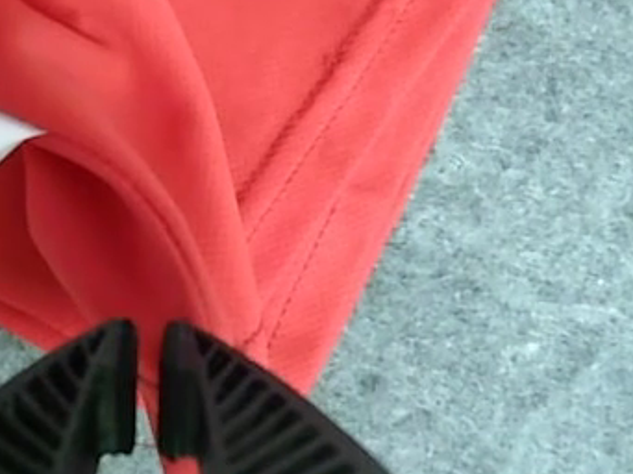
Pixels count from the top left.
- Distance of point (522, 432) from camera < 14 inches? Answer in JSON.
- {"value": true}
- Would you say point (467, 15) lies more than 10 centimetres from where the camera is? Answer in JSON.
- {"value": true}
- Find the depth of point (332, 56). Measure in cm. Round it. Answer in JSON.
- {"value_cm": 18}
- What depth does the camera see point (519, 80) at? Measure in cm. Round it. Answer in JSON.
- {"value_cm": 21}
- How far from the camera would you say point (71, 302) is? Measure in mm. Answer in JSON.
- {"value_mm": 152}
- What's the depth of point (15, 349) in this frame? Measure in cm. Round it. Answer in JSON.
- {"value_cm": 17}
